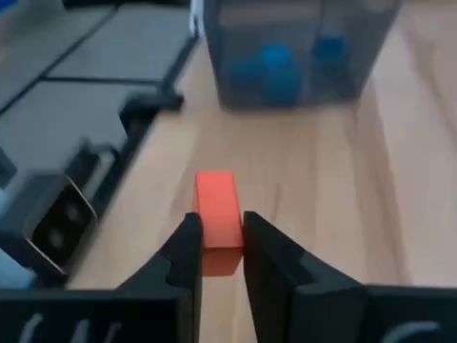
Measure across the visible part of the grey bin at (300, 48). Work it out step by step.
Actual size ≈ 12.2 cm
Opposite edges: (210, 55), (376, 55)
Size in pixels = 376 − 210 = 166 px
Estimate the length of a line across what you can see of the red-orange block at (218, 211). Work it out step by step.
Actual size ≈ 3.9 cm
Opposite edges: (215, 171), (223, 275)
Size in pixels = √((223 − 215)² + (275 − 171)²) = 104 px
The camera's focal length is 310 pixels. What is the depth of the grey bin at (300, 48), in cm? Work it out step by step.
Depth = focal length × actual size ÷ size in pixels = 310 × 12.2 ÷ 166 = 22.8 cm
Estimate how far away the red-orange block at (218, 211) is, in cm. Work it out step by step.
Depth = focal length × actual size ÷ size in pixels = 310 × 3.9 ÷ 104 = 11.6 cm
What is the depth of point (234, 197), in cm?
11.2
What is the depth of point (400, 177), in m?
0.201
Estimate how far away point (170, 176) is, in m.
0.232
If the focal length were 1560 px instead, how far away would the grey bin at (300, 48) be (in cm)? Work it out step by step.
Depth = focal length × actual size ÷ size in pixels = 1560 × 12.2 ÷ 166 = 114.7 cm
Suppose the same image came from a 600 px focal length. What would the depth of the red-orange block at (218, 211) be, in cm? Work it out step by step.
Depth = focal length × actual size ÷ size in pixels = 600 × 3.9 ÷ 104 = 22.5 cm
